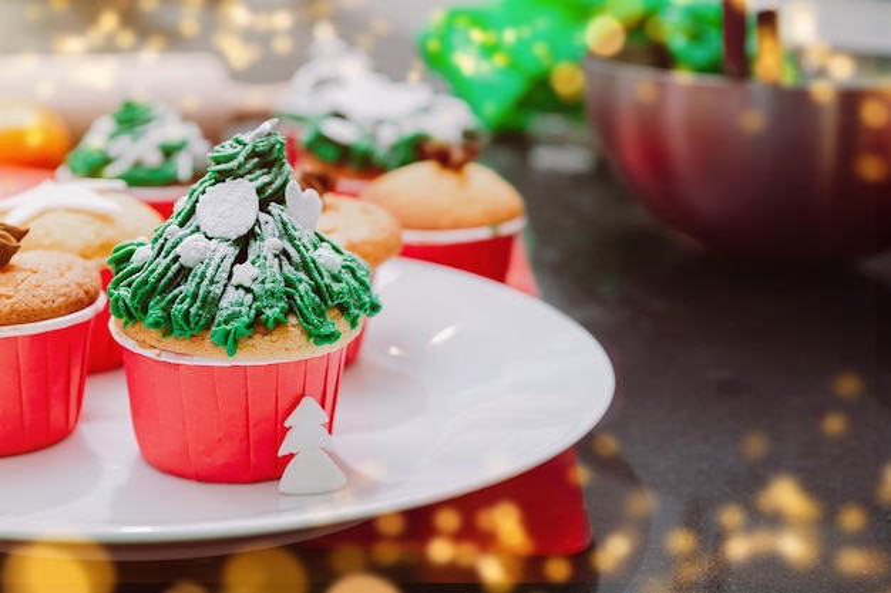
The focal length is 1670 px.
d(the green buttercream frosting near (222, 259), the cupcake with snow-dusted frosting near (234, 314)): 16 millimeters
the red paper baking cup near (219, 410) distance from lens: 425 millimeters
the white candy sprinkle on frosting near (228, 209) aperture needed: 17 millimeters
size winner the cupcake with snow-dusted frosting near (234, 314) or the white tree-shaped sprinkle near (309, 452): The cupcake with snow-dusted frosting
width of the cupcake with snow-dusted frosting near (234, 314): 63 millimeters
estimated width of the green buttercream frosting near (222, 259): 64 millimeters
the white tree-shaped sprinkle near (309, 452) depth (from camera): 417 millimeters
